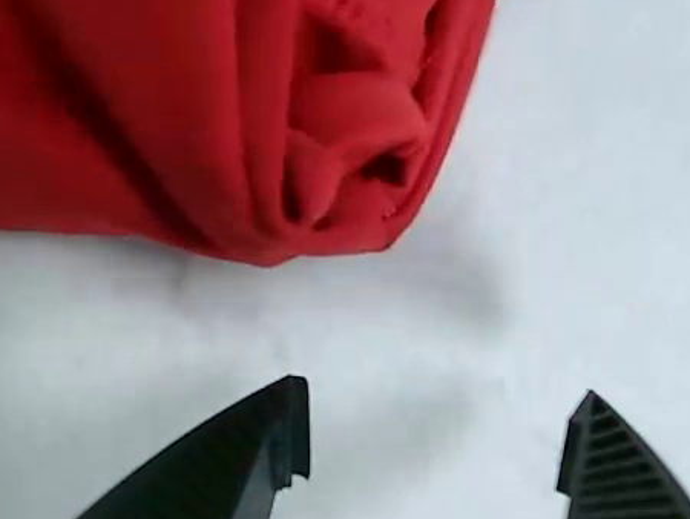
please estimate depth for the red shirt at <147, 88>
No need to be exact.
9 cm
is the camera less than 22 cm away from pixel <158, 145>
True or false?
True
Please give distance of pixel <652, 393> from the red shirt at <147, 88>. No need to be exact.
11 cm
